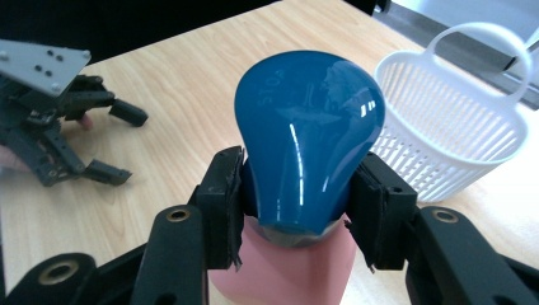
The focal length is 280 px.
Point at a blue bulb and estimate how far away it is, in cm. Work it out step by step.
Position in the image: (309, 101)
Opposite edges: (244, 142), (373, 142)
Size in pixels = 373 − 244 = 129 px
Physical size ≈ 3.6 cm
Depth = focal length × physical size / size in pixels = 280 × 3.6 / 129 = 7.8 cm
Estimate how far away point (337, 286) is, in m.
0.10
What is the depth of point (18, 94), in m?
0.23
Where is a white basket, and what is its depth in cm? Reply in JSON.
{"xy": [455, 130], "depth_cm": 28.4}
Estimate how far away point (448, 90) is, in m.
0.27
